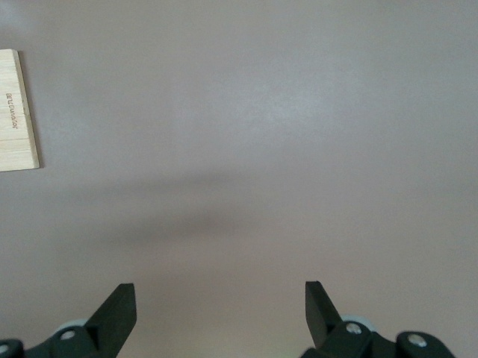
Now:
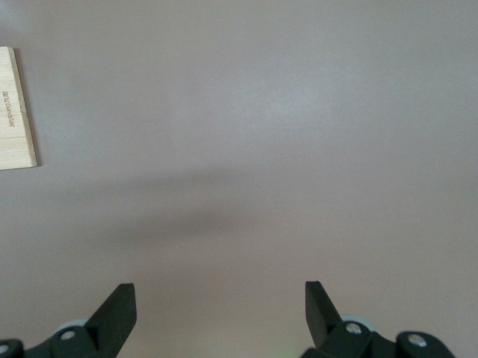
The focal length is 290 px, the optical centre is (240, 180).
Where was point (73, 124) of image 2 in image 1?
[76, 126]
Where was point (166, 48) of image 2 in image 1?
[169, 51]
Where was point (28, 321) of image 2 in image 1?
[28, 323]
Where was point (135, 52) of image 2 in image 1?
[138, 55]
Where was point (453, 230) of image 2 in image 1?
[454, 234]
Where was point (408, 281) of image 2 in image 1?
[409, 285]
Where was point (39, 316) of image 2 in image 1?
[39, 318]
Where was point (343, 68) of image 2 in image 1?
[345, 72]
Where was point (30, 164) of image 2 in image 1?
[33, 166]
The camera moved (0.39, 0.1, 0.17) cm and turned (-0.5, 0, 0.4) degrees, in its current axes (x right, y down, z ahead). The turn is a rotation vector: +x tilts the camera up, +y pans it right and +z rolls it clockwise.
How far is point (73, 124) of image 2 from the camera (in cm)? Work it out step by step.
In image 1: (76, 126)
Lens distortion: small
Without the rotation = (76, 126) rotated by (0.5, 0, -0.4) degrees = (75, 125)
Parallax in x = 75 − 73 = 2 px, too small to triangulate
Depth ≈ 59.7 cm
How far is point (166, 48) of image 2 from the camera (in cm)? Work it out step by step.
In image 1: (169, 51)
Lens distortion: small
Without the rotation = (169, 51) rotated by (0.5, 0, -0.4) degrees = (168, 48)
Parallax in x = 168 − 166 = 2 px, too small to triangulate
Depth ≈ 57.4 cm
